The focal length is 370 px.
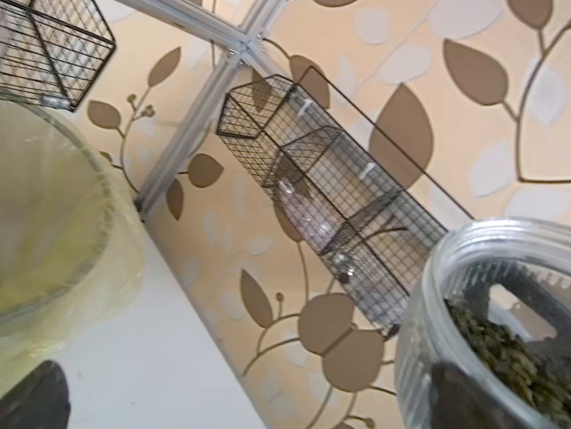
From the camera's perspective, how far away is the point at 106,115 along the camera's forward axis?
23.22 inches

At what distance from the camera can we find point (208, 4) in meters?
0.56

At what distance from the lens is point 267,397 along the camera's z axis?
0.74 meters

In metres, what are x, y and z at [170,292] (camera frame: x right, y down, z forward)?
(-0.224, 0.137, 0.706)

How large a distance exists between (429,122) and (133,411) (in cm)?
57.0

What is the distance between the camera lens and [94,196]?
1.134 ft

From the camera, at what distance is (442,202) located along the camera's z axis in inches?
21.69

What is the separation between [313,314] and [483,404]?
60.2 centimetres

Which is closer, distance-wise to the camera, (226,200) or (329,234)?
(329,234)

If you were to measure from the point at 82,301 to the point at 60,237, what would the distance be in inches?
4.52

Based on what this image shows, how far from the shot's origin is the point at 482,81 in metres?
0.51

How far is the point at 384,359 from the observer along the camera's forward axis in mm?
623

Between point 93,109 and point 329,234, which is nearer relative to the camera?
point 329,234

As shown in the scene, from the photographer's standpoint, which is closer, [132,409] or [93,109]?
[132,409]

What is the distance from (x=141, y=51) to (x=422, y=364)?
1.898 ft

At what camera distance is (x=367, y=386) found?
0.64 meters

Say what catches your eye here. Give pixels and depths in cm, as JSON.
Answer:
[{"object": "yellow-lined bin", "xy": [89, 209], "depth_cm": 34.4}]

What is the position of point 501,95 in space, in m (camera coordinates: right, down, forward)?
(0.284, -0.150, 0.507)
